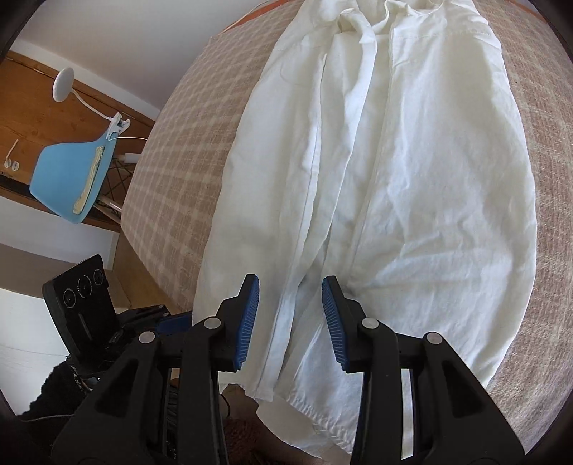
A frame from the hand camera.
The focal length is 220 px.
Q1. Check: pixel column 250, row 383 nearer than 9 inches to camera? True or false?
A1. True

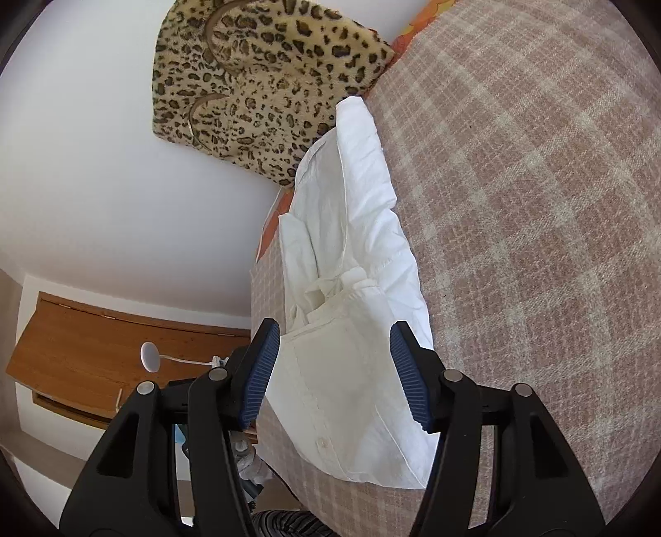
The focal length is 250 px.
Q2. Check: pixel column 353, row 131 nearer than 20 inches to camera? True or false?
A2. True

